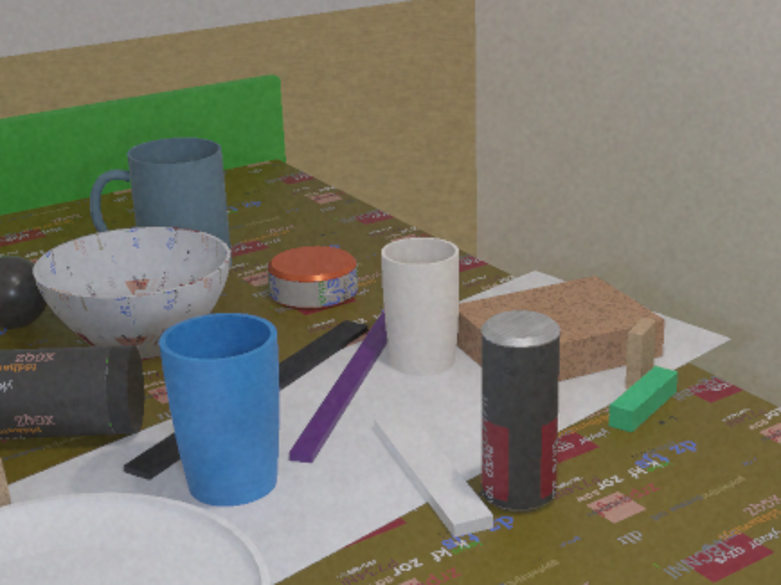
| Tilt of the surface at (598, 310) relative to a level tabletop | 0° |
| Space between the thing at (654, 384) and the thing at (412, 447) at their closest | 0.141 m |
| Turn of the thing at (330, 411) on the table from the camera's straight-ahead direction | 16° |
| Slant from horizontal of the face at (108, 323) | 65° |
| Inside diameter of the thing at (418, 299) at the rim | 0.059 m |
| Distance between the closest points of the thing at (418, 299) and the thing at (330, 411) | 0.012 m |
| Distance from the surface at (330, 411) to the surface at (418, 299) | 0.118 m |
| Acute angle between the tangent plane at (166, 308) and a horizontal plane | 71° |
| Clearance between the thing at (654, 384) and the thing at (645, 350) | 0.005 m |
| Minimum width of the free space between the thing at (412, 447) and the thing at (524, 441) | 0.007 m |
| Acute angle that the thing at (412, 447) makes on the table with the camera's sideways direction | 70° |
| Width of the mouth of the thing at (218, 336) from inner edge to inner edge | 0.071 m |
